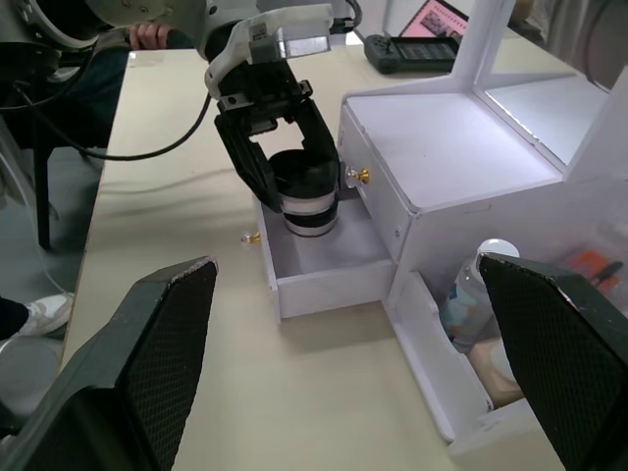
What distance separates the surface at (455, 146) from the camera, in centimeters? Number only. 30
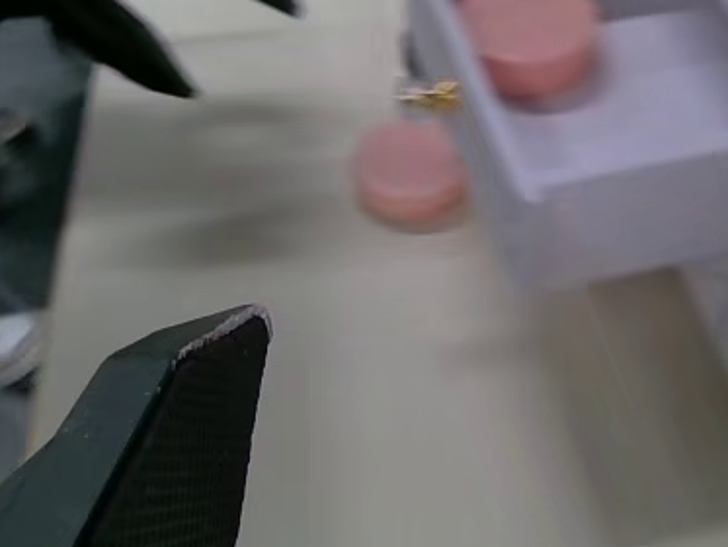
What distance separates the surface at (110, 225) from the camera, in centimeters? Number only. 35
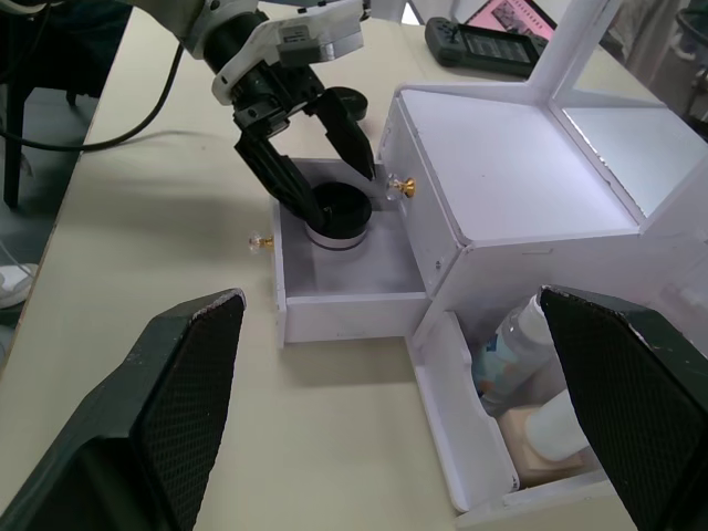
What distance separates the surface at (526, 151) from the camera, in centimeters? Number only. 30
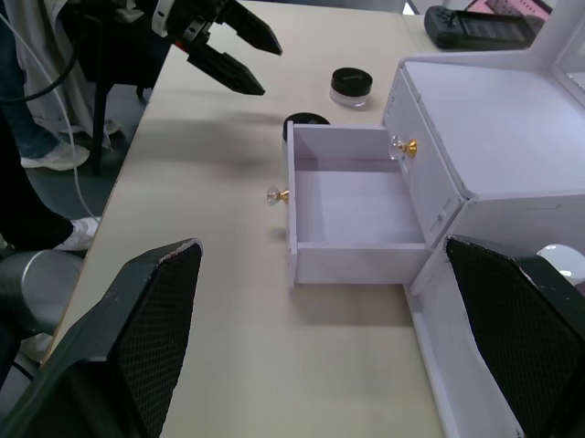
What distance separates the surface at (423, 247) from the camera, in centimeters? Number only. 25
